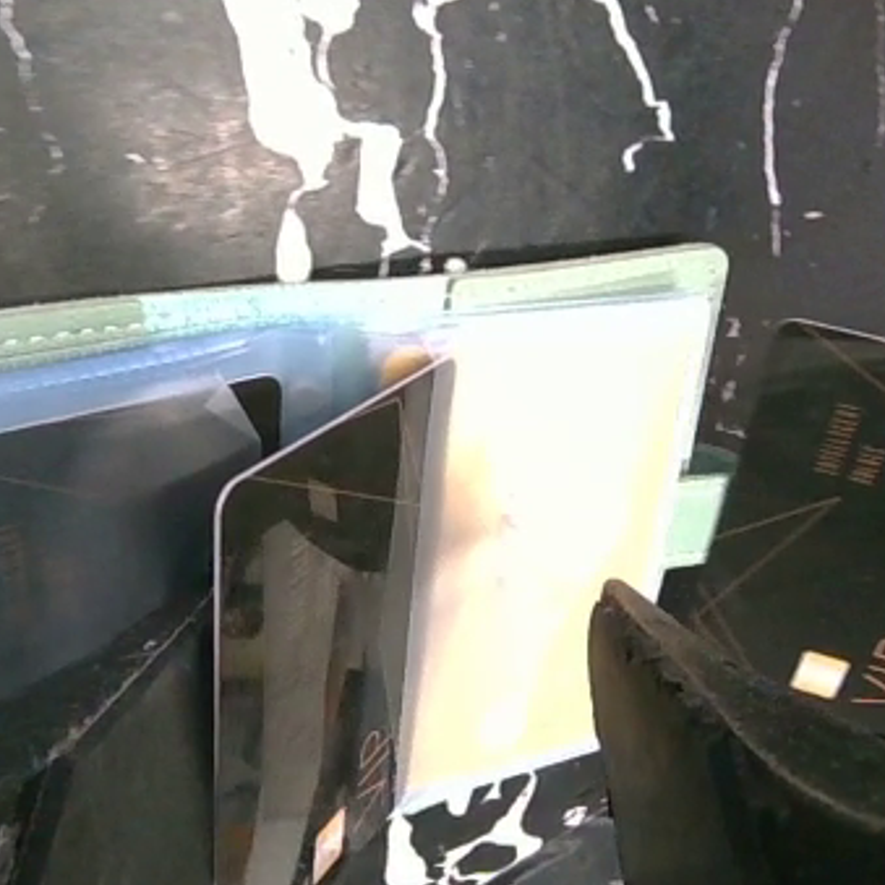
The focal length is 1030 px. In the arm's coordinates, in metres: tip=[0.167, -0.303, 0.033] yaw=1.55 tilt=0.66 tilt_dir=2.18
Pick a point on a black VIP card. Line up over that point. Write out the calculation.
Black VIP card: pixel (16, 546)
Where the gripper would land: (392, 580)
Gap right in the image ≈ -0.050 m
Gap up in the image ≈ 0.019 m
Image right, in the arm's axes = (cos(yaw), sin(yaw)) = (cos(1.55), sin(1.55)) = (0.021, 1.000)
Image up, in the arm's axes = (-sin(yaw), cos(yaw)) = (-1.000, 0.021)
Move = gap right * image right + gap up * image up = -0.050 * (0.021, 1.000) + 0.019 * (-1.000, 0.021) = (-0.020, -0.050) m
New position = tip + move = (0.167, -0.303) + (-0.020, -0.050) = (0.147, -0.353) m
Distance to move = sqrt((-0.020)^2 + (-0.050)^2) = 0.054 m
Lined up already (within 0.02 m)? 0.054 >= 0.02, so no
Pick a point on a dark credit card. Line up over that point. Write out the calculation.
Dark credit card: pixel (836, 599)
Where the gripper would land: (392, 580)
Gap right in the image ≈ 0.084 m
Gap up in the image ≈ -0.025 m
Image right, in the arm's axes = (cos(yaw), sin(yaw)) = (cos(1.55), sin(1.55)) = (0.021, 1.000)
Image up, in the arm's axes = (-sin(yaw), cos(yaw)) = (-1.000, 0.021)
Move = gap right * image right + gap up * image up = 0.084 * (0.021, 1.000) + (-0.025) * (-1.000, 0.021) = (0.027, 0.083) m
New position = tip + move = (0.167, -0.303) + (0.027, 0.083) = (0.194, -0.220) m
Distance to move = sqrt(0.027^2 + 0.083^2) = 0.087 m
Lined up already (within 0.02 m)? 0.087 >= 0.02, so no
